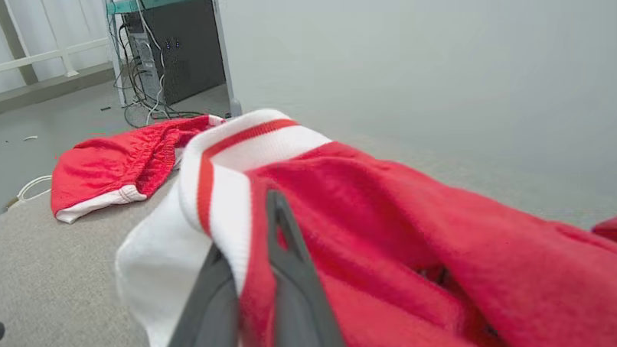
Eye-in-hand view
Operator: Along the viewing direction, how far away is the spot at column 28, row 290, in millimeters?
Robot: 281
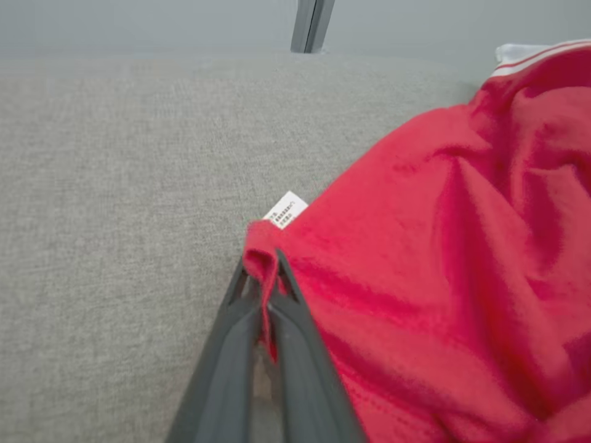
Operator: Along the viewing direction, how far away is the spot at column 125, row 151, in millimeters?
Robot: 152
